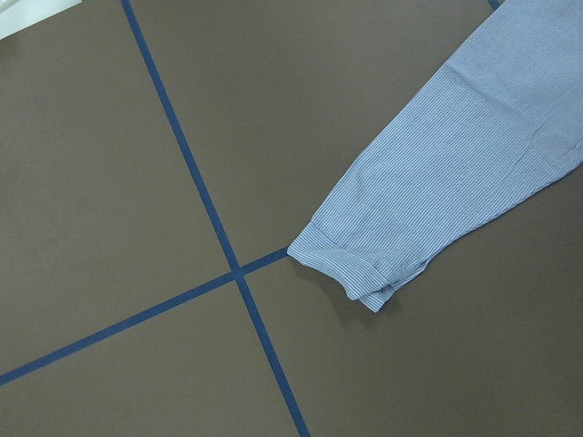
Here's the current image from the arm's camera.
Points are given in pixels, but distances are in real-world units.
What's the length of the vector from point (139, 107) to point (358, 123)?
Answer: 25.7 centimeters
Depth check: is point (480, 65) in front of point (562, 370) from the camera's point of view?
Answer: no
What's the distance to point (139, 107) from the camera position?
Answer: 50.0 centimeters
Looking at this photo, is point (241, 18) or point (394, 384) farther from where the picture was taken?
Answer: point (241, 18)
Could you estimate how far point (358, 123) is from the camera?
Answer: 47.8 centimeters
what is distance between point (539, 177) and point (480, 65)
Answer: 14.3 centimeters
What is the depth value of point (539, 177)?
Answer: 45.1 centimeters
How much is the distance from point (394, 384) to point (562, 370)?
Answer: 16.5 centimeters
